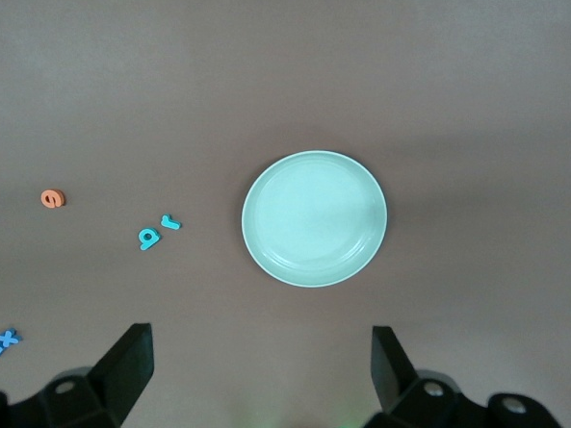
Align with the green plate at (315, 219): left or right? right
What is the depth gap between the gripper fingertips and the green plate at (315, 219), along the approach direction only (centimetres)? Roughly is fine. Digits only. 37
